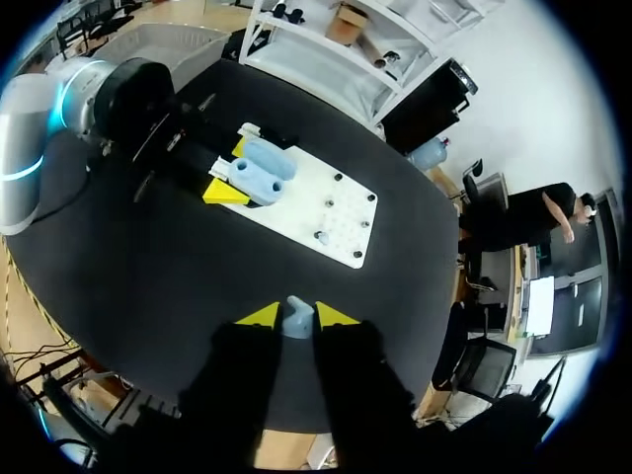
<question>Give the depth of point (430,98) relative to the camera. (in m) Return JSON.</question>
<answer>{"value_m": 1.07}</answer>
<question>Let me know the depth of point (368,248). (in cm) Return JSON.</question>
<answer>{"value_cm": 37}</answer>
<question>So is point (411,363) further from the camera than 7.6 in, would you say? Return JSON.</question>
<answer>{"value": true}</answer>
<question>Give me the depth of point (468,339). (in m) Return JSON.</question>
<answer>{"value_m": 1.00}</answer>
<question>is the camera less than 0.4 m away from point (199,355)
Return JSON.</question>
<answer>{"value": true}</answer>
